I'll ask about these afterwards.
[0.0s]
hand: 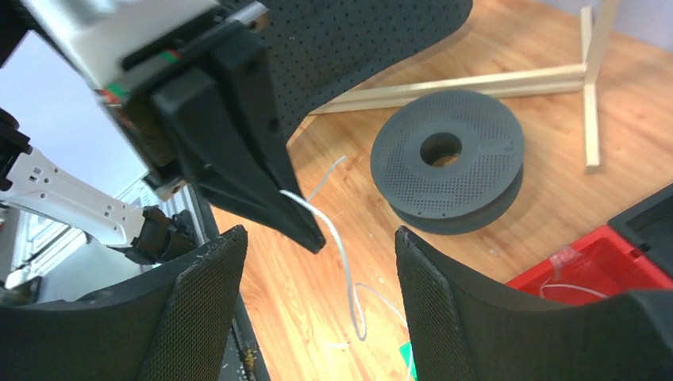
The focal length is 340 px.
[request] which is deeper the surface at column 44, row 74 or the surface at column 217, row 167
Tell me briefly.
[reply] Looks like the surface at column 44, row 74.
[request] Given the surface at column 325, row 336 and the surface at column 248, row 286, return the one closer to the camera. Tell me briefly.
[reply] Looks like the surface at column 325, row 336.
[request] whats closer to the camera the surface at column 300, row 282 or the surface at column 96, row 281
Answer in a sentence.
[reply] The surface at column 300, row 282 is in front.
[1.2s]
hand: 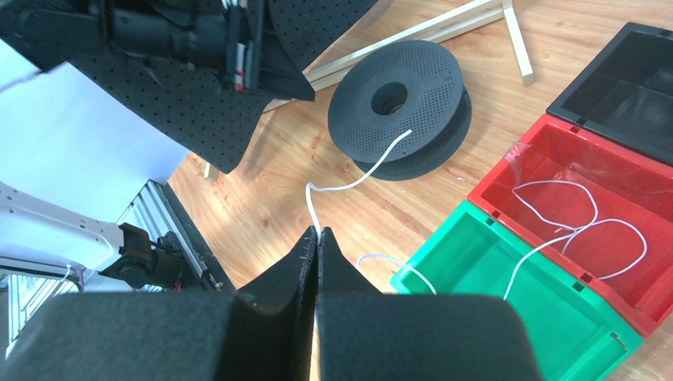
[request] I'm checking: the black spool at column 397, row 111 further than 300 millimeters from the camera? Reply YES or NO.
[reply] YES
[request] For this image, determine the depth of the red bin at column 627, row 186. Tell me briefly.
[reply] Maybe 332 millimeters.
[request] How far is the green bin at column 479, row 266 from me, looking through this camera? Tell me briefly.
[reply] About 398 millimeters.
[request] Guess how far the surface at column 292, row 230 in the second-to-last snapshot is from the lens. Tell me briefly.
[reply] Maybe 194 millimeters.
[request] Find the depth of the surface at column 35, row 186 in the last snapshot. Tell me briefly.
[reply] About 715 millimeters.
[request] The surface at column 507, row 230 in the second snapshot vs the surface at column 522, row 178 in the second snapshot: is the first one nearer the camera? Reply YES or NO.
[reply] YES
